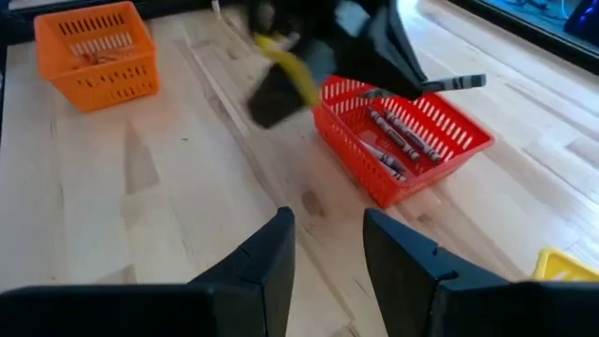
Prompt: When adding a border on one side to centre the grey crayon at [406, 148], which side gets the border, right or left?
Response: Right

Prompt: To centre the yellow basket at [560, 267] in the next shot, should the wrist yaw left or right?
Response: Right

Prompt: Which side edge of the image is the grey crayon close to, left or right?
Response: Right

